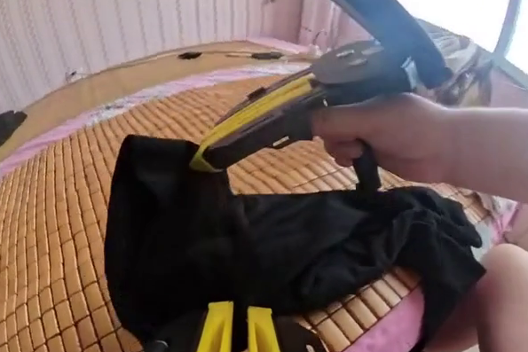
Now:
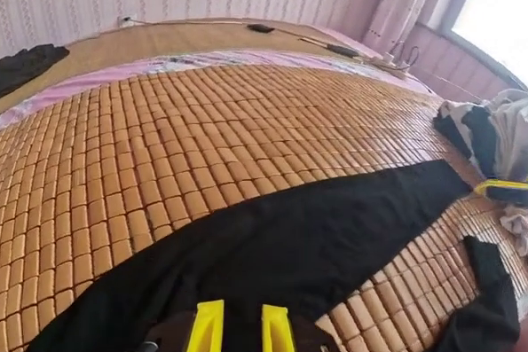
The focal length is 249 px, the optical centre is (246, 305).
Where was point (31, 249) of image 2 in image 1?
[3, 283]
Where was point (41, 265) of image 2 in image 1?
[9, 292]
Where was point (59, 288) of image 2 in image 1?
[19, 304]
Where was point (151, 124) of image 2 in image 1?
[82, 172]
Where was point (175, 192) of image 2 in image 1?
[93, 221]
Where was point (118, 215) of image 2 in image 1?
[56, 247]
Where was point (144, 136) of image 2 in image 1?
[77, 183]
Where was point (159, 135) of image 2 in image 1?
[87, 179]
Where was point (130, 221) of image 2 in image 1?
[63, 249]
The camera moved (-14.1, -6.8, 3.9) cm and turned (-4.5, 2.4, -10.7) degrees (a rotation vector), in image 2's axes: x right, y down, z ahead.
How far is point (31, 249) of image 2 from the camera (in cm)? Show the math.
Same point in image 1: (3, 283)
Lens distortion: too large to triangulate
Depth ≈ 24.0 cm
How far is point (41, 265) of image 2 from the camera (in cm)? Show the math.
Same point in image 1: (9, 292)
Lens distortion: too large to triangulate
Depth ≈ 23.4 cm
